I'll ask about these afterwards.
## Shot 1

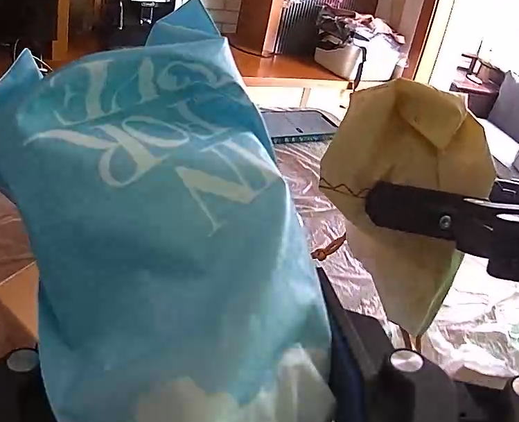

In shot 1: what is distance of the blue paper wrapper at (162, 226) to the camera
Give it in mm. 74 millimeters
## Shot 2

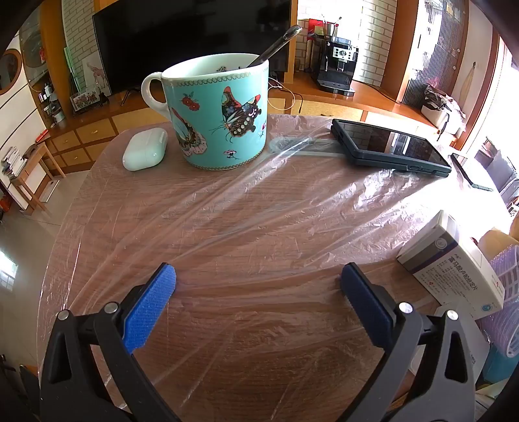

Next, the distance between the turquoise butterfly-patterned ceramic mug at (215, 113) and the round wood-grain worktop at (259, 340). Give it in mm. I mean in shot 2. 141 millimeters
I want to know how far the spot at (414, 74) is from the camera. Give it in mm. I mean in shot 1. 1728 millimeters
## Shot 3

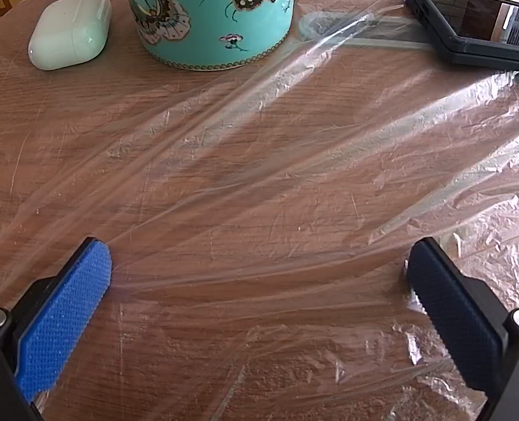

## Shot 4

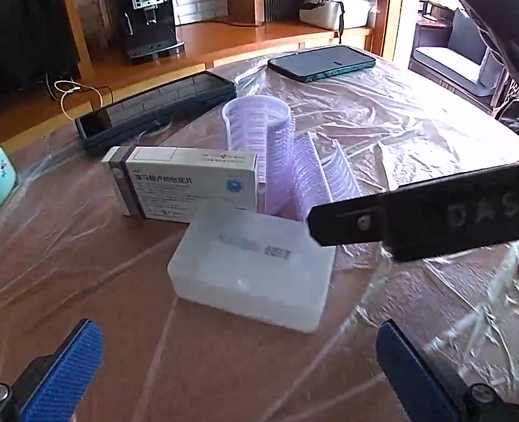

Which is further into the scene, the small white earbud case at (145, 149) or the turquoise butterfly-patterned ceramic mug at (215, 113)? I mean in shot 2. the small white earbud case
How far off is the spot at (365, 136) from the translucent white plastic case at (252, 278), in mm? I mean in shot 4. 185 millimeters
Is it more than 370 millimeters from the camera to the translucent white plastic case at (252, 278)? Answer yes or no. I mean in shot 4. no
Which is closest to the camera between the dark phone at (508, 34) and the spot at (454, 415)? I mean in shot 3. the spot at (454, 415)
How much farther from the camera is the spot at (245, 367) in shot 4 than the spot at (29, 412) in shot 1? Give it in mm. 83 millimeters
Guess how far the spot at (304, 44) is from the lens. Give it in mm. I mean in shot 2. 1021 millimeters
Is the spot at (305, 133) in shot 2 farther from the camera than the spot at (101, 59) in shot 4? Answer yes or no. no
